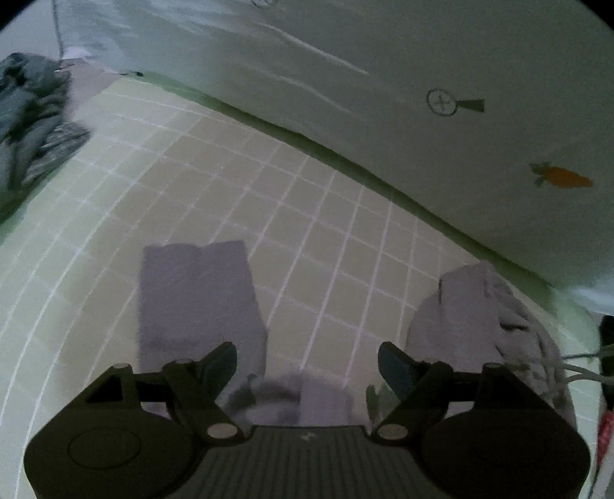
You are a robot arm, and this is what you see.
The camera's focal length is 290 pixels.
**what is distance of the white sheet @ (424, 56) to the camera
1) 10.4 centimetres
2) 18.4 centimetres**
2)

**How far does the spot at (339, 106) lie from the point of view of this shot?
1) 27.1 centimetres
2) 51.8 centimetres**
1)

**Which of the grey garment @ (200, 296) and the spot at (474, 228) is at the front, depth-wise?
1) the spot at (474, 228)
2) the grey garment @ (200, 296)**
2)

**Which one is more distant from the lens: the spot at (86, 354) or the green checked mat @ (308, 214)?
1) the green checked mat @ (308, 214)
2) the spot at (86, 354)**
1)

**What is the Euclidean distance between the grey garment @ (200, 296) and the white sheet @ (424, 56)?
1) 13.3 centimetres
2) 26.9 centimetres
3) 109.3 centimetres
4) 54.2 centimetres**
2)

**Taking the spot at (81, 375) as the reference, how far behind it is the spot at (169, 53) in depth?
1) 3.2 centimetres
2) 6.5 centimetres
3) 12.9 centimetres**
3)

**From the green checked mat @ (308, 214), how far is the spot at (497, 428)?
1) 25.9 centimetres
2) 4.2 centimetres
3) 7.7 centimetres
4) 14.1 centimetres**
1)

